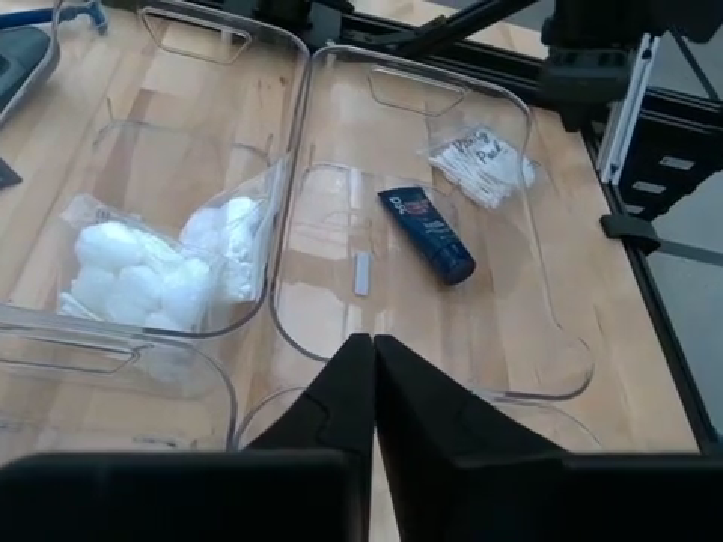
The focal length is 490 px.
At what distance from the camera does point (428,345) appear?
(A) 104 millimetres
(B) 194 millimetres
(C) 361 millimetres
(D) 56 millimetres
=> C
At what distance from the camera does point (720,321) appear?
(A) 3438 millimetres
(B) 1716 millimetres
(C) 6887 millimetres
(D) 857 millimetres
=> B
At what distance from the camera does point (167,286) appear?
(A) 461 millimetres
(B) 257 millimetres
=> B
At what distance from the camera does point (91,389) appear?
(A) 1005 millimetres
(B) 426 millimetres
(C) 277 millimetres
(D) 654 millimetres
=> C
